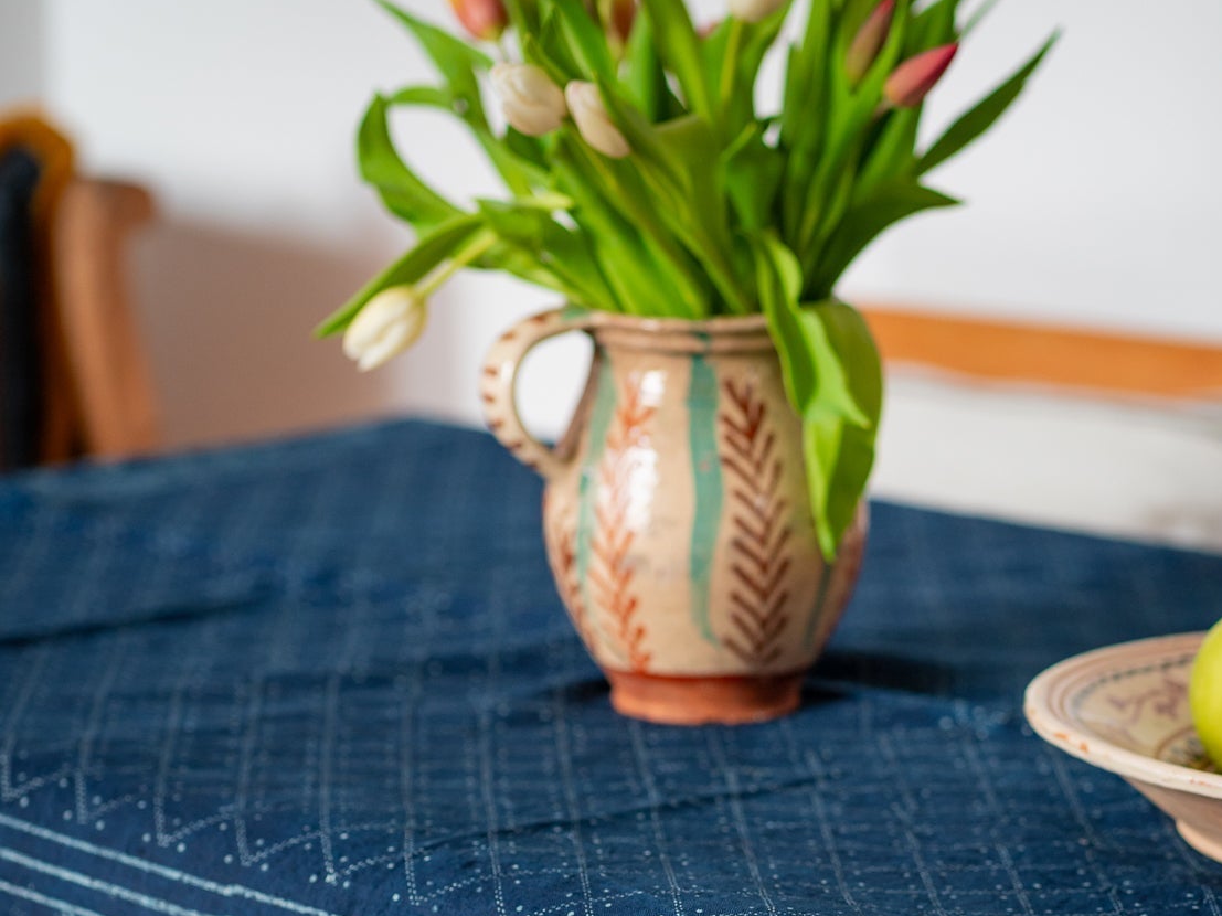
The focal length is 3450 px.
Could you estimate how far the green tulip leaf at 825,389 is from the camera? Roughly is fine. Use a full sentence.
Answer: The distance between the lens and the green tulip leaf at 825,389 is 5 ft.
